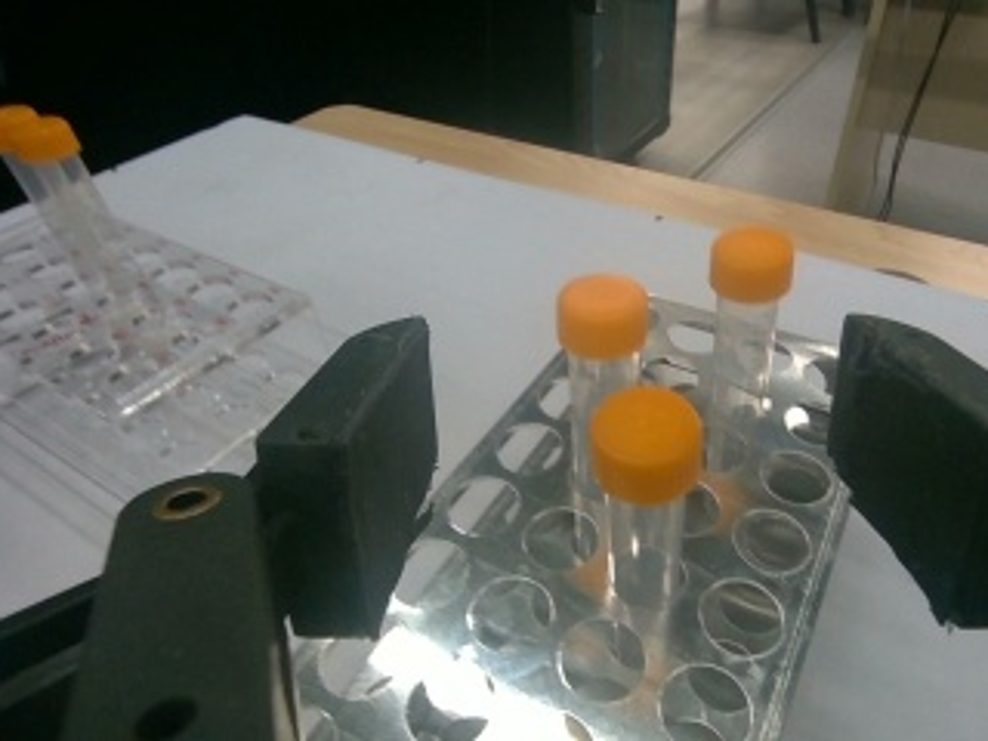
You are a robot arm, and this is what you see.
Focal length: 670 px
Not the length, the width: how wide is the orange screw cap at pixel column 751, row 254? 20 mm
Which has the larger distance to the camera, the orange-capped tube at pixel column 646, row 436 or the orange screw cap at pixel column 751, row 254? The orange screw cap
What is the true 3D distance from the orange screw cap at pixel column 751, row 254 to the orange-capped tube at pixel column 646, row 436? 70 mm
